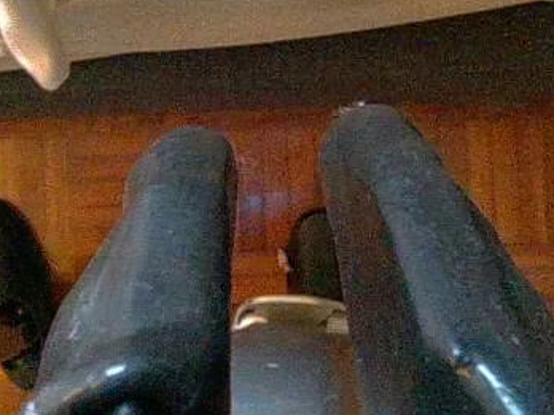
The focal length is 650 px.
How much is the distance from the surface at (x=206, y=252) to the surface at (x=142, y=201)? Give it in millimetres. 11 millimetres
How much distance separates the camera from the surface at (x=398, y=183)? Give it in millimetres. 71 millimetres
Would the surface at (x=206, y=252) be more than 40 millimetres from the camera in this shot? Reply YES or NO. YES
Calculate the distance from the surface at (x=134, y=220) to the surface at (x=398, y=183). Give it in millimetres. 29 millimetres
